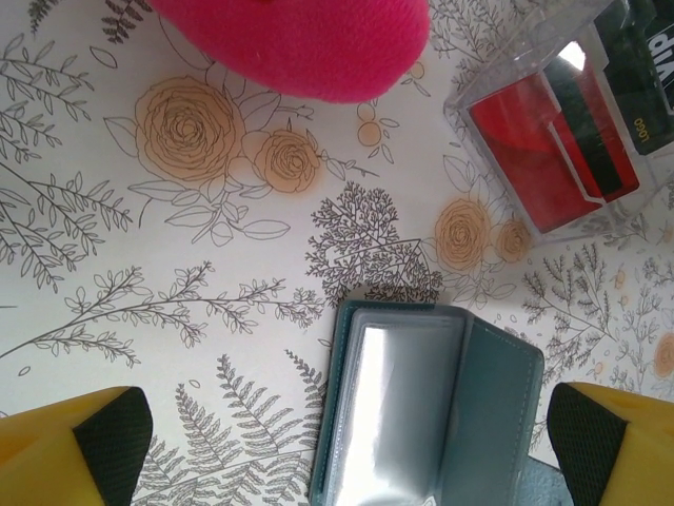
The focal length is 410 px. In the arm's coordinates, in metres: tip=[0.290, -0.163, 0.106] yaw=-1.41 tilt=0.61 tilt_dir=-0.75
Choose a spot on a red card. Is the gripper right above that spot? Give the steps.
Red card: pixel (527, 149)
Going straight down, the gripper lands at: (242, 317)
Error right in the image ≈ 0.144 m
Error up in the image ≈ 0.075 m
Image right, in the arm's axes = (cos(yaw), sin(yaw)) = (cos(-1.41), sin(-1.41)) = (0.160, -0.987)
Image up, in the arm's axes = (-sin(yaw), cos(yaw)) = (0.987, 0.160)
Move = error right × image right + error up × image up = 0.144 × (0.160, -0.987) + 0.075 × (0.987, 0.160) = (0.097, -0.130) m
Goal = tip + move = (0.290, -0.163) + (0.097, -0.130) = (0.387, -0.293) m
Distance to move = √(0.097² + (-0.130)²) = 0.162 m
Lined up (within 0.02 m)? 0.162 ≥ 0.02, so no
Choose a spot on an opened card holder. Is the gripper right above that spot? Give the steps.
Opened card holder: pixel (433, 410)
Going straight down, the gripper lands at: (242, 317)
Error right in the image ≈ 0.096 m
Error up in the image ≈ -0.061 m
Image right, in the arm's axes = (cos(yaw), sin(yaw)) = (cos(-1.41), sin(-1.41)) = (0.160, -0.987)
Image up, in the arm's axes = (-sin(yaw), cos(yaw)) = (0.987, 0.160)
Move = error right × image right + error up × image up = 0.096 × (0.160, -0.987) + (-0.061) × (0.987, 0.160) = (-0.045, -0.105) m
Goal = tip + move = (0.290, -0.163) + (-0.045, -0.105) = (0.245, -0.268) m
Distance to move = √((-0.045)² + (-0.105)²) = 0.114 m
Lined up (within 0.02 m)? 0.114 ≥ 0.02, so no
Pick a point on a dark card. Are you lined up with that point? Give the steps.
Dark card: pixel (636, 83)
Going straight down, the gripper lands at: (242, 317)
Error right in the image ≈ 0.194 m
Error up in the image ≈ 0.107 m
Image right, in the arm's axes = (cos(yaw), sin(yaw)) = (cos(-1.41), sin(-1.41)) = (0.160, -0.987)
Image up, in the arm's axes = (-sin(yaw), cos(yaw)) = (0.987, 0.160)
Move = error right × image right + error up × image up = 0.194 × (0.160, -0.987) + 0.107 × (0.987, 0.160) = (0.137, -0.174) m
Goal = tip + move = (0.290, -0.163) + (0.137, -0.174) = (0.427, -0.337) m
Distance to move = √(0.137² + (-0.174)²) = 0.221 m
Lined up (within 0.02 m)? 0.221 ≥ 0.02, so no
